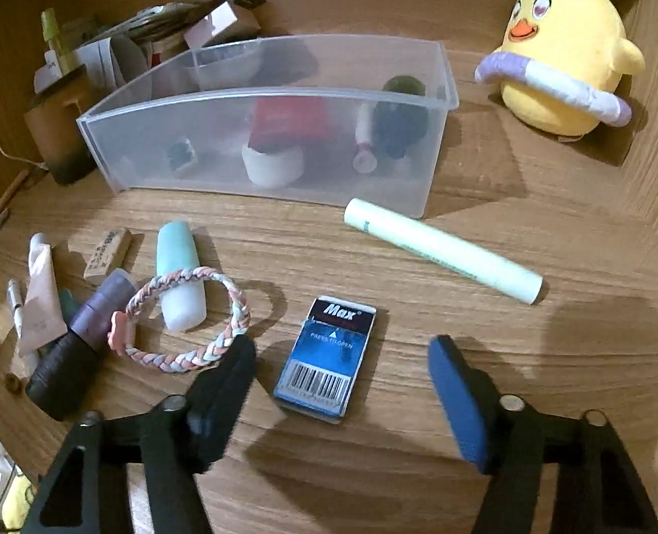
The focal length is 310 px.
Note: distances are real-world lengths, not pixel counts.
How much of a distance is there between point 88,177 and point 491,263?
375 millimetres

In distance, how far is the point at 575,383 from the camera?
0.103m

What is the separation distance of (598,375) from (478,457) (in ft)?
0.334

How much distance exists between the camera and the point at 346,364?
117 millimetres

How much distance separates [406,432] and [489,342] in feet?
0.180

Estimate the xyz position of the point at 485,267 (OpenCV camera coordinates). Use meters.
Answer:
(0.073, 0.000, 0.134)

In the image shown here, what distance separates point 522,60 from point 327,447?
0.293 metres

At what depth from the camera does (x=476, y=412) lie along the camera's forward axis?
6.9 centimetres

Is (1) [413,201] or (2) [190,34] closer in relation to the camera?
(1) [413,201]

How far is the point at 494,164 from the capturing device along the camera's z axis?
0.208 meters

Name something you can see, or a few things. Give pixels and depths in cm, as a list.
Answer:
- bin (265, 151): 16.3 cm
- blue box (329, 358): 11.9 cm

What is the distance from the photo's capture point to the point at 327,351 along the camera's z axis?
120 mm

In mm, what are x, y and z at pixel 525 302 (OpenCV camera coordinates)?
(98, 18, 133)

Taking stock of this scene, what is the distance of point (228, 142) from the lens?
16.3 cm

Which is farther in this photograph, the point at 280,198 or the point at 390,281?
the point at 280,198

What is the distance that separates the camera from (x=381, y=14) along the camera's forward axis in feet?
0.945

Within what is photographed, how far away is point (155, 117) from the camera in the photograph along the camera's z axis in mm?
155

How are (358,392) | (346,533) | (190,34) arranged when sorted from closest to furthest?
(346,533) → (358,392) → (190,34)
